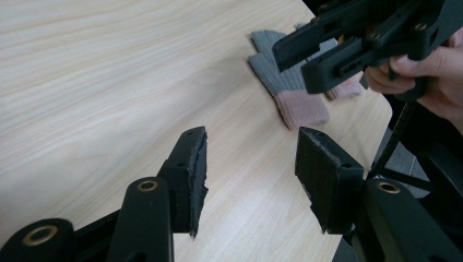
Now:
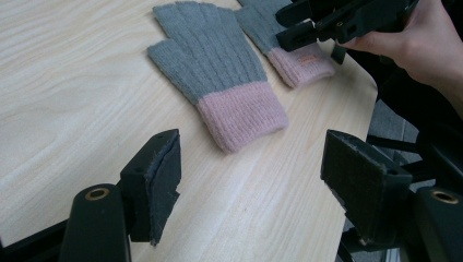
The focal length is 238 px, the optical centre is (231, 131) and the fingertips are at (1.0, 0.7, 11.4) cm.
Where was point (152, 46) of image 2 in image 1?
[251, 56]
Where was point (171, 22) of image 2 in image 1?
[262, 42]
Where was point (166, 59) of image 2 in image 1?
[259, 65]
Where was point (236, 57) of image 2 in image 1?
[299, 71]
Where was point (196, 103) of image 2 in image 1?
[275, 95]
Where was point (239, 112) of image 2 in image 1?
[301, 105]
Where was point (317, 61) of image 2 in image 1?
[351, 84]
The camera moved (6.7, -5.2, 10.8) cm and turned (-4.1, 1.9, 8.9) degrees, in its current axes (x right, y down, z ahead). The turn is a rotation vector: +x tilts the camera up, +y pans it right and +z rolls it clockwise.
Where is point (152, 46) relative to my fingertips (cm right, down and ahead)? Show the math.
In image 1: (251, 56)
Lens distortion: small
Without the rotation = (251, 56) rotated by (4.1, -1.9, -8.9) degrees = (230, 35)
Parallax in x = 230 - 152 = 78 px
Pixels from centre = 230 - 231 = -1 px
Depth = (focal length * move right - pixels from centre * move ahead) / parallax = (238 * 6.7 - (-1) * 10.8) / 78 = (1594.6 - (-10.8)) / 78 = 1605.4 / 78 = 20.6 cm
Right of the camera = (x - centre x) * depth / focal length = (152 - 231) * 20.6 / 238 = -6.8 cm
Down from the camera = (y - centre y) * depth / focal length = (46 - 131) * 20.6 / 238 = -7.4 cm
Offset = (right, down, depth) - fingertips = (-6.8, -7.4, 20.6) - (1.0, 0.7, 11.4) = (-7.8, -8.1, 9.2) cm
Between the fingers? no
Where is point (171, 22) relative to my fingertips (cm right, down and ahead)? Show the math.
In image 1: (262, 42)
Lens distortion: small
Without the rotation = (262, 42) rotated by (4.1, -1.9, -8.9) degrees = (239, 19)
Parallax in x = 239 - 171 = 68 px
Pixels from centre = 239 - 231 = 8 px
Depth = (focal length * move right - pixels from centre * move ahead) / parallax = (238 * 6.7 - 8 * 10.8) / 68 = (1594.6 - 86.4) / 68 = 1508.2 / 68 = 22.2 cm
Right of the camera = (x - centre x) * depth / focal length = (171 - 231) * 22.2 / 238 = -5.6 cm
Down from the camera = (y - centre y) * depth / focal length = (22 - 131) * 22.2 / 238 = -10.2 cm
Offset = (right, down, depth) - fingertips = (-5.6, -10.2, 22.2) - (1.0, 0.7, 11.4) = (-6.6, -10.9, 10.8) cm
Between the fingers? no
